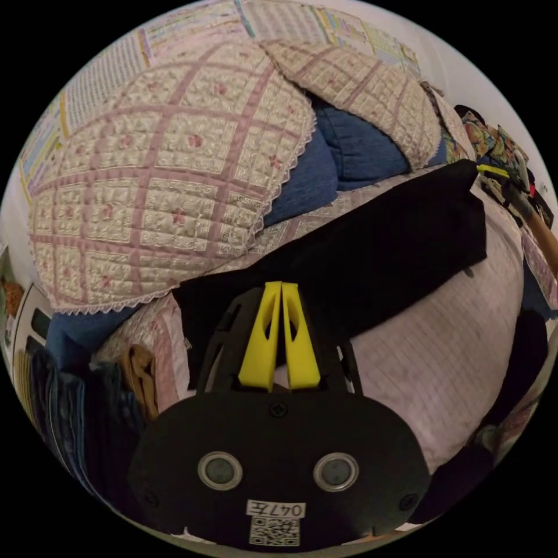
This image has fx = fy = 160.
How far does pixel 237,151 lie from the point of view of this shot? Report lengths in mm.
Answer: 337
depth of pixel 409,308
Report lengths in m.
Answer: 0.298
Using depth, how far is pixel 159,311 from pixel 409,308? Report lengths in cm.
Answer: 68.9
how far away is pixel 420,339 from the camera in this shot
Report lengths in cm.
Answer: 25.1
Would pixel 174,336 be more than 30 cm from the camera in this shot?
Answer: yep
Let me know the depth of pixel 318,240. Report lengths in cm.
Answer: 46.6
